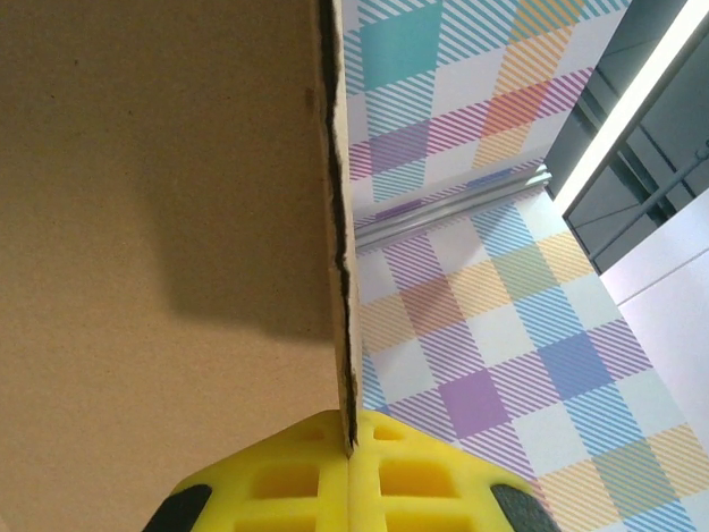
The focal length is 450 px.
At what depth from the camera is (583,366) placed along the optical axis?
0.727m

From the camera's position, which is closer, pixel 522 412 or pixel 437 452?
pixel 437 452

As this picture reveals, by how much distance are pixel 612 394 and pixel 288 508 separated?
790mm

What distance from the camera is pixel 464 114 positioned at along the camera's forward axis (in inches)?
24.89

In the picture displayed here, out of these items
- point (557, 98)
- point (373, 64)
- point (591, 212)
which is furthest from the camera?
point (591, 212)

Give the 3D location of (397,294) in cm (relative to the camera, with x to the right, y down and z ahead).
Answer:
(7.7, 5.1, 80.1)

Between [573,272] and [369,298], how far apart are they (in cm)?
36.5

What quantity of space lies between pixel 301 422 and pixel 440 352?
69.9 cm

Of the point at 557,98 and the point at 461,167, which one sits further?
the point at 461,167

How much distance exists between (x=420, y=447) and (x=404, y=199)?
0.742 m

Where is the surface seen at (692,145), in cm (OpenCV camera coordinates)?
(174.4, -62.0, 230.9)

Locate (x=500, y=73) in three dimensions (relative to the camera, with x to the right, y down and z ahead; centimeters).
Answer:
(19.0, -25.1, 58.1)

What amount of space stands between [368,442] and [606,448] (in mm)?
754

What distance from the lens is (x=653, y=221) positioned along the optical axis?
269.0 centimetres

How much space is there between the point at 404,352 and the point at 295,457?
704 millimetres

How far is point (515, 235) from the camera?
32.69 inches

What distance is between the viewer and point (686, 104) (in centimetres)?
224.7

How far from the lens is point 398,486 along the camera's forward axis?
0.073m

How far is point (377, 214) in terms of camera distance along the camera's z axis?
816mm

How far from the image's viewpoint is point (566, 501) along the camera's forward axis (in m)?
0.652

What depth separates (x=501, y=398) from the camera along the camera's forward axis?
717 millimetres

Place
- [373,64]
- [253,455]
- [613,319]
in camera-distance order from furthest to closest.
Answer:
[613,319] → [373,64] → [253,455]

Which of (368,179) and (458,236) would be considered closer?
(368,179)
